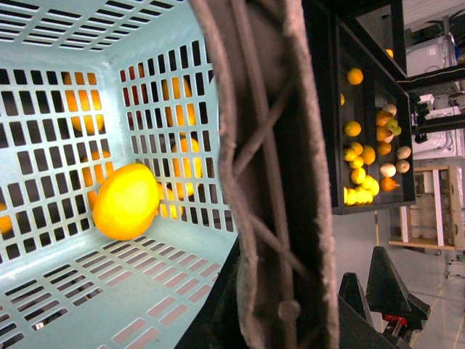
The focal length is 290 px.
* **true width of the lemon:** 0.064 m.
